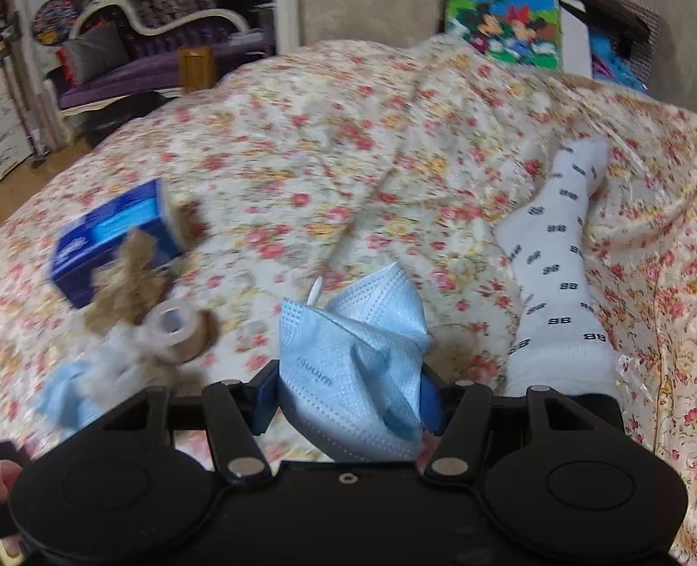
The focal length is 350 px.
Please report the distance between the lens and the crumpled light-blue pleated face mask @ (351, 357). In centimetres, please. Just the number.
11

How far from the crumpled light-blue pleated face mask @ (351, 357) is the spot at pixel (83, 264)? In centimetres, please. Just the number.
31

Relative to the camera, is the spot at pixel (612, 140) farther off than the spot at pixel (130, 143)?
No.

Which sits further from the lens, the spot at pixel (598, 149) or the spot at pixel (448, 47)?
spot at pixel (448, 47)

Guess how far the spot at pixel (386, 219) is from the lens. In centimetres, please. Just the number.
35

Need depth of the spot at pixel (170, 544) from the camera. In centimetres, please. Just the number.
3

Compute the depth of the spot at pixel (83, 264) in camera coordinates. In centimetres, please. Just the number.
27

